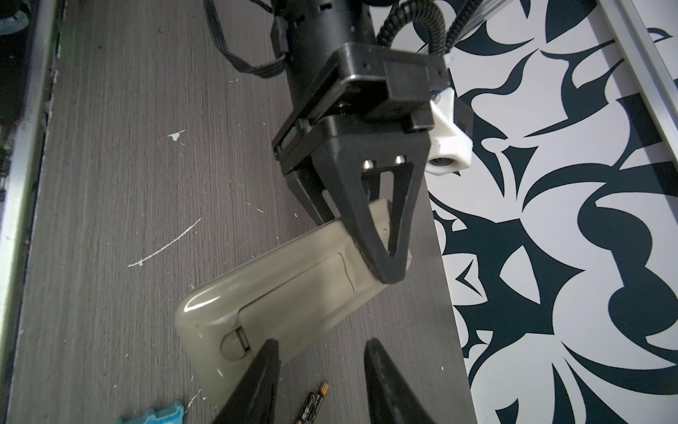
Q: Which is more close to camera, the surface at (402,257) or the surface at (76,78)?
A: surface at (402,257)
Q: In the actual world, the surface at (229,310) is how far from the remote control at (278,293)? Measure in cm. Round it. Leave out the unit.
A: 2
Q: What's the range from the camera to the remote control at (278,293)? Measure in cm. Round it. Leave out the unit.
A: 11
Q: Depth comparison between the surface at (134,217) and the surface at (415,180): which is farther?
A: surface at (134,217)
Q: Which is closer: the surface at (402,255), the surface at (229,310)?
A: surface at (229,310)
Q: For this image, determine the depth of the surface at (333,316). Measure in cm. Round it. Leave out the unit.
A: 12
